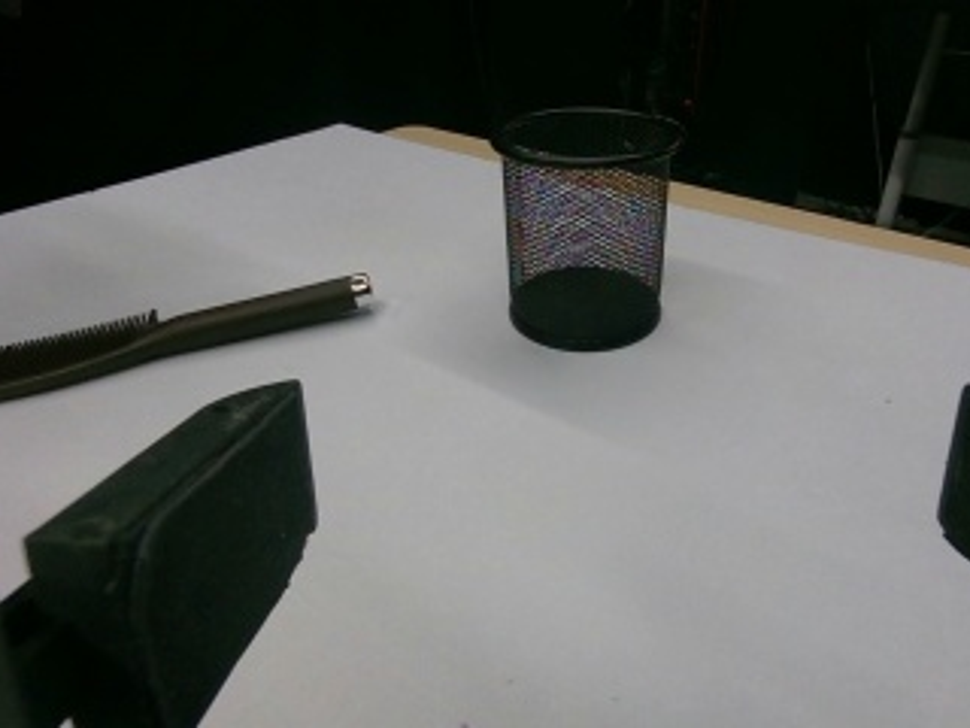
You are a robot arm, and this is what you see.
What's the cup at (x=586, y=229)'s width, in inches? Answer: Just about 3.0in.
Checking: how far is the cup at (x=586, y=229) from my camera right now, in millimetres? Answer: It's about 296mm away.
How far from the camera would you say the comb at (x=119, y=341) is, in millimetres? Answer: About 323mm from the camera.
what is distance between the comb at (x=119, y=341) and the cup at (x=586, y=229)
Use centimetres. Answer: 23.6cm or so.
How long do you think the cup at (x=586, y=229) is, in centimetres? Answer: Somewhere around 12.7cm.
